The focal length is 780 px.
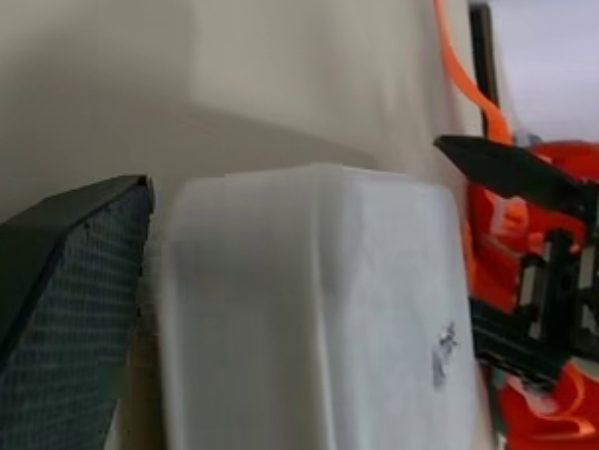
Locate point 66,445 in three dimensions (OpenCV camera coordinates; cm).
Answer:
(-2.2, 2.1, 7.7)

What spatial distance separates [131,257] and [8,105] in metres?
0.03

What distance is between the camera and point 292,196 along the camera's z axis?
0.11 m

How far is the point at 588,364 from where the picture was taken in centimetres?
30.9

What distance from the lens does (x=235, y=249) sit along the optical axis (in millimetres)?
104

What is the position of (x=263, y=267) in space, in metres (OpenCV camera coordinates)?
(-0.005, 0.005, 0.103)

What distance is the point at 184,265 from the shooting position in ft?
0.34

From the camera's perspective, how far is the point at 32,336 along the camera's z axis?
6.8cm

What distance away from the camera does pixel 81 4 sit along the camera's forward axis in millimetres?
109

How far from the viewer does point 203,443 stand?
0.10 meters

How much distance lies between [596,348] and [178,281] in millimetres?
239

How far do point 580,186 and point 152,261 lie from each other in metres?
0.27

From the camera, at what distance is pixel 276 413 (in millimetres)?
102

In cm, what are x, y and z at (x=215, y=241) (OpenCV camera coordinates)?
(-1.1, 0.2, 10.5)

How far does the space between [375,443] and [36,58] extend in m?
0.07

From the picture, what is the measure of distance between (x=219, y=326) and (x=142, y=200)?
0.067ft

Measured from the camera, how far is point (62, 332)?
74 millimetres
